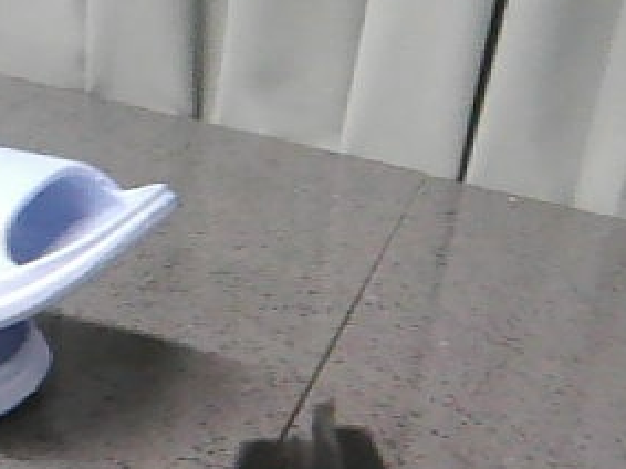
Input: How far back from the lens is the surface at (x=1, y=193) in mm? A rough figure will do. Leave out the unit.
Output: 412
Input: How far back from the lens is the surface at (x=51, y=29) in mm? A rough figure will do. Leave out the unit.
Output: 796
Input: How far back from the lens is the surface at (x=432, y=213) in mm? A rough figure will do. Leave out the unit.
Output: 700
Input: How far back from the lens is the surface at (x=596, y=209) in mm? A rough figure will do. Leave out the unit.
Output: 744
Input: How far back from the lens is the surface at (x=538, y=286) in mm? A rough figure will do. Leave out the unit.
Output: 625
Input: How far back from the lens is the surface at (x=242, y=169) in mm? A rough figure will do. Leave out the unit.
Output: 725
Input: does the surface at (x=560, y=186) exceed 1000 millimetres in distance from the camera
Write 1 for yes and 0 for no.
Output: 0
